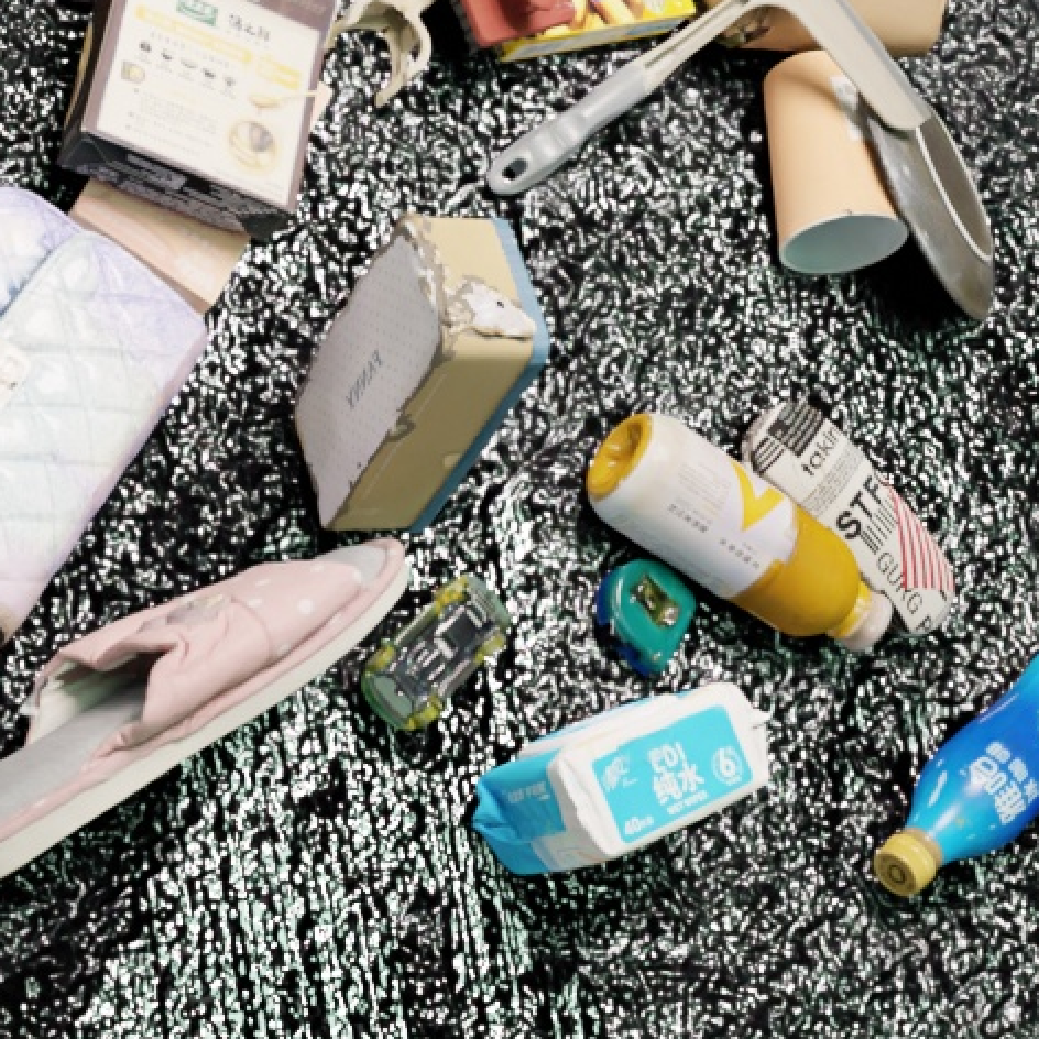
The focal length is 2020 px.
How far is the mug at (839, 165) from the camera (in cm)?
125.0
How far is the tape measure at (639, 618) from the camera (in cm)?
109.9
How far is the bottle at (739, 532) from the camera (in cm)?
112.2
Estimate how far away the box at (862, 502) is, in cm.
118.1
